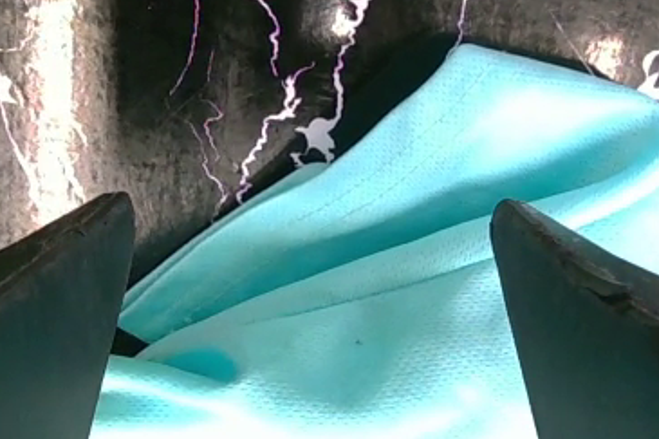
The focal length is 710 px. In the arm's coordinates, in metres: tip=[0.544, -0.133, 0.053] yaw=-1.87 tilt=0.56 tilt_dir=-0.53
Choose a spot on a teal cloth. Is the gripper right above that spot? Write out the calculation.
Teal cloth: pixel (325, 389)
Where the gripper would land: (295, 151)
Offset right in the image ≈ 0.003 m
Offset up in the image ≈ -0.041 m
Image right, in the arm's axes = (cos(yaw), sin(yaw)) = (cos(-1.87), sin(-1.87)) = (-0.295, -0.956)
Image up, in the arm's axes = (-sin(yaw), cos(yaw)) = (0.956, -0.295)
Move = offset right × image right + offset up × image up = 0.003 × (-0.295, -0.956) + (-0.041) × (0.956, -0.295) = (-0.040, 0.009) m
Target = tip + move = (0.544, -0.133) + (-0.040, 0.009) = (0.504, -0.124) m
Distance to move = √((-0.040)² + 0.009²) = 0.041 m
Lined up (within 0.02 m)? 0.041 ≥ 0.02, so no
